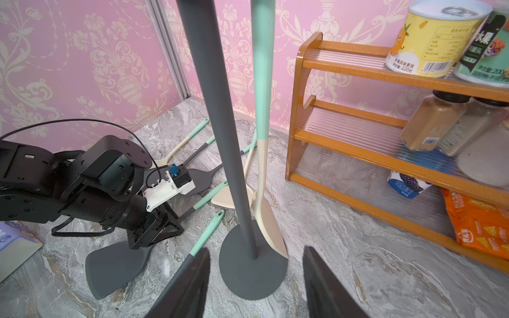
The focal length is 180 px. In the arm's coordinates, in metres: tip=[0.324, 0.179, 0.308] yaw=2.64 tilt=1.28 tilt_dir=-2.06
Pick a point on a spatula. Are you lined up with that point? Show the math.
Spatula: pixel (260, 138)
Going straight down, the gripper lands: below the picture
Error right in the picture ≈ 0.004 m
Error up in the picture ≈ 0.089 m
Picture right, in the arm's axes = (cos(yaw), sin(yaw)) = (cos(2.64), sin(2.64)) = (-0.877, 0.481)
Picture up, in the arm's axes = (-sin(yaw), cos(yaw)) = (-0.481, -0.877)
Move = error right × picture right + error up × picture up = 0.004 × (-0.877, 0.481) + 0.089 × (-0.481, -0.877) = (-0.046, -0.076) m
Goal = tip + move = (0.324, 0.179) + (-0.046, -0.076) = (0.278, 0.103) m
Distance to move = √((-0.046)² + (-0.076)²) = 0.089 m
Lined up (within 0.02 m)? 0.089 ≥ 0.02, so no
